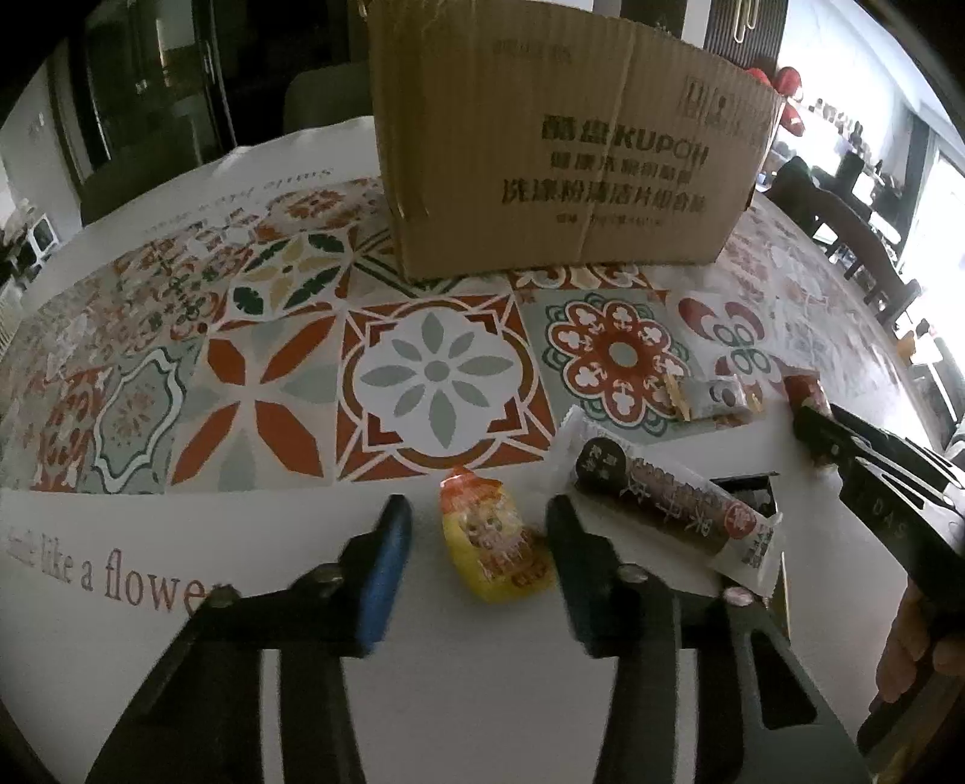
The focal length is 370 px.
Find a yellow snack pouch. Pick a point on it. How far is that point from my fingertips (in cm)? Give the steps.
Where the fingertips would meet: at (477, 506), depth ≈ 13.1 cm
Yellow snack pouch: at (500, 556), depth ≈ 10.6 cm
Ahead = object depth - fingertip depth = 10.6 - 13.1 = -2.5 cm
Right of the fingertips ≈ 0.7 cm
Down from the fingertips ≈ 1.0 cm
Total distance = √(ahead² + right² + down²) = √((-2.5)² + 0.7² + 1.0²) = 2.8 cm
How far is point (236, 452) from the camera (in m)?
0.137
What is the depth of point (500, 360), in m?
0.167
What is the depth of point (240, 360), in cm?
16.4
